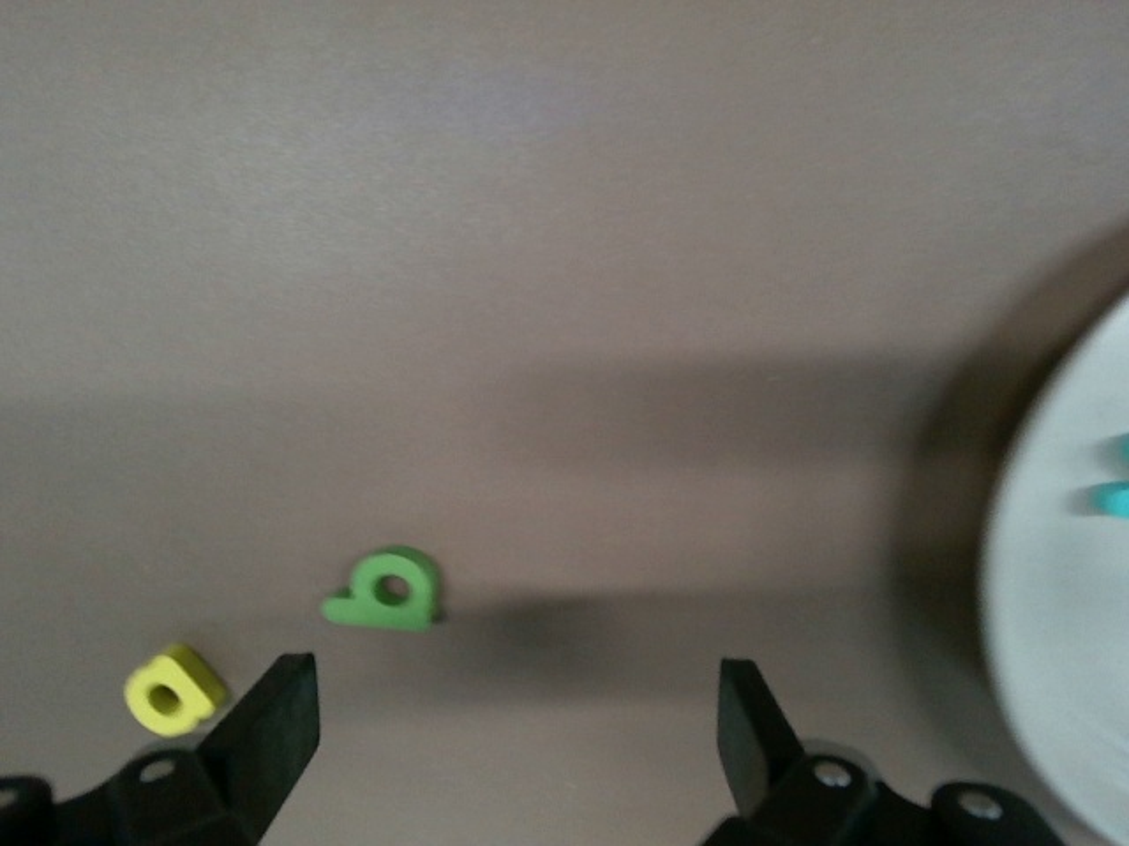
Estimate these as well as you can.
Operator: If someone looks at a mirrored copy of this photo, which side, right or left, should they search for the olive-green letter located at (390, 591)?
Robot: right
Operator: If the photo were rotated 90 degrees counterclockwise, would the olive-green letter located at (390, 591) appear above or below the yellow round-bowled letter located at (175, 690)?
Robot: above
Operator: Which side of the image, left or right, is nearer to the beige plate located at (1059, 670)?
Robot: right
